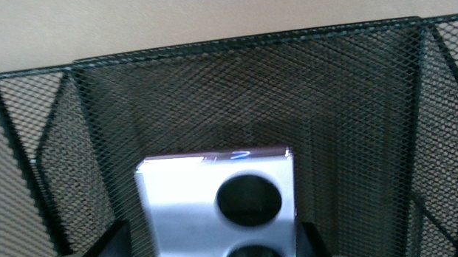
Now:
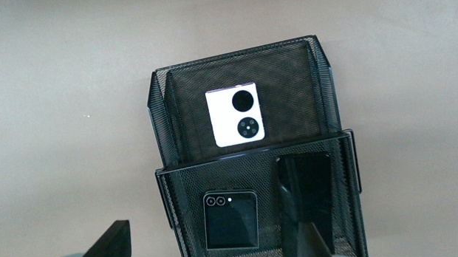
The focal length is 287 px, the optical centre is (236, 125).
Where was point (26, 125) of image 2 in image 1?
out of view
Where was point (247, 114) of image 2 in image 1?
[258, 237]
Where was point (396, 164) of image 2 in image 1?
out of view
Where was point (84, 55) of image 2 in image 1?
out of view
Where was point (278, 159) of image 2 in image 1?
out of view
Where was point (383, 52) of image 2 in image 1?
out of view
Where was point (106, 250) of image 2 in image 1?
on the gripper
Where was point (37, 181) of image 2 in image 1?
out of view
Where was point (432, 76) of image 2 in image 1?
out of view
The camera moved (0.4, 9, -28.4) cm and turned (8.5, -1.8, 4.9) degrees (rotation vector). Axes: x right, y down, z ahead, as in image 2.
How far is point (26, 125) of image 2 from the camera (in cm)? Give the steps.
In image 1: out of view, so can't triangulate
Depth by eye ≈ 52.2 cm
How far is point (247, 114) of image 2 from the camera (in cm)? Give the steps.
In image 1: (258, 237)
Lens distortion: small
Without the rotation = (258, 237) rotated by (-8.5, 1.8, -4.9) degrees = (281, 287)
Disparity in y = 287 - 114 = 173 px
Pixels from centre = 287 - 125 = 162 px
Depth = (focal length · move down - pixels from centre · move ahead) / disparity = (287 · 9 - 162 · (-28.4)) / 173 = (2583 - (-4600.8)) / 173 = 7183.8 / 173 = 41.5 cm
